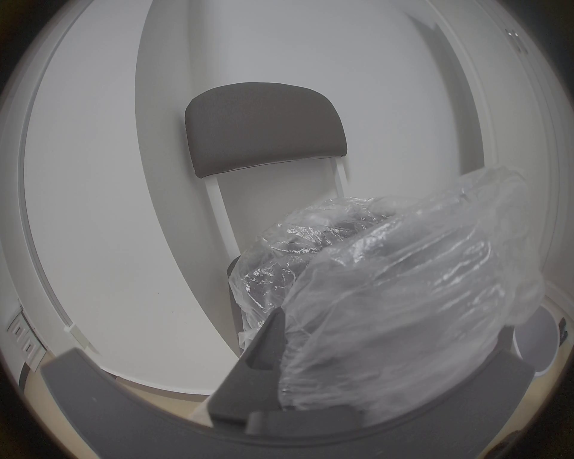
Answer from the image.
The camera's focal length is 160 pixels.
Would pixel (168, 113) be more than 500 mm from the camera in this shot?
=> No.
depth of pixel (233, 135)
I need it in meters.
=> 0.254 m.
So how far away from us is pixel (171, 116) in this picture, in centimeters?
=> 19.4 cm.
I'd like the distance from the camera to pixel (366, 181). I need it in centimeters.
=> 47.6 cm.
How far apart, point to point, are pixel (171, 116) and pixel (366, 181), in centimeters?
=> 55.4 cm.
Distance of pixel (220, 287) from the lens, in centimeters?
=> 26.6 cm.
